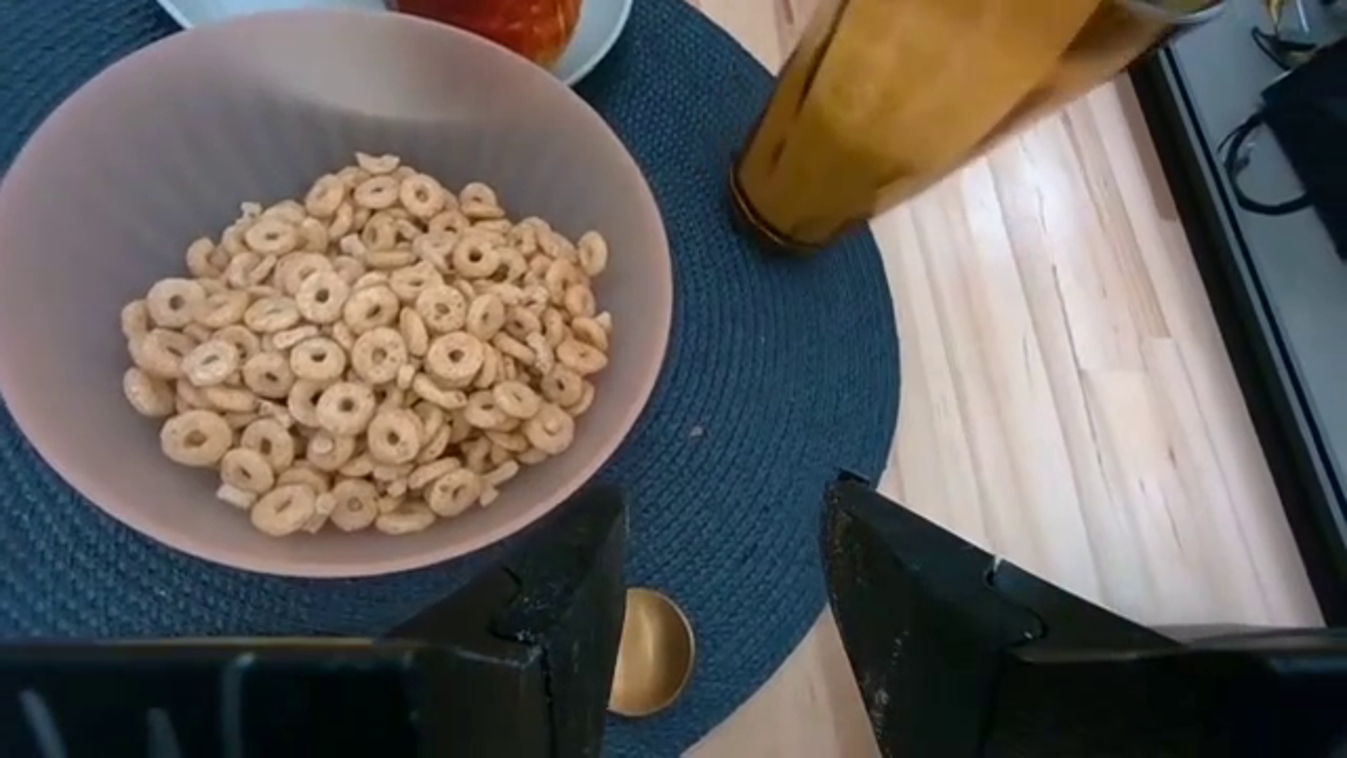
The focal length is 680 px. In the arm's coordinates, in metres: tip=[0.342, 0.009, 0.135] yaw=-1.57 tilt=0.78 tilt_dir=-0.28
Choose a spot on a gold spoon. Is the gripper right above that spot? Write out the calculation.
Gold spoon: at (657, 645)
Where the gripper would land: (588, 586)
Error right in the picture ≈ 0.023 m
Error up in the picture ≈ -0.020 m
Picture right, in the arm's axes = (cos(yaw), sin(yaw)) = (cos(-1.57), sin(-1.57)) = (0.001, -1.000)
Picture up, in the arm's axes = (-sin(yaw), cos(yaw)) = (1.000, 0.001)
Move = error right × picture right + error up × picture up = 0.023 × (0.001, -1.000) + (-0.020) × (1.000, 0.001) = (-0.020, -0.023) m
Goal = tip + move = (0.342, 0.009) + (-0.020, -0.023) = (0.322, -0.014) m
Length of the move = √((-0.020)² + (-0.023)²) = 0.030 m
Lined up (within 0.02 m)? 0.030 ≥ 0.02, so no
